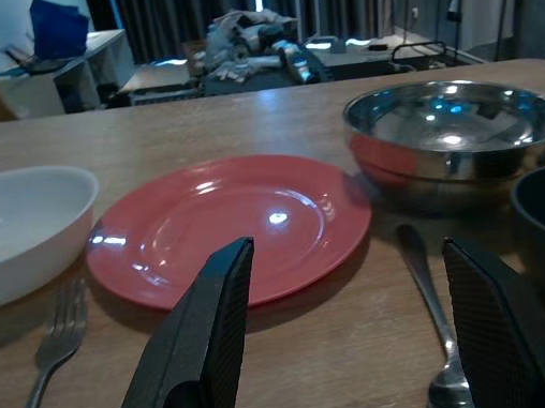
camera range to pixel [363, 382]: 207 mm
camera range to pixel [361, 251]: 296 mm
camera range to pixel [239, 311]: 92 mm
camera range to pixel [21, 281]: 271 mm
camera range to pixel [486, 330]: 82 mm
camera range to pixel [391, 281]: 267 mm
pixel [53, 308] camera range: 286 mm
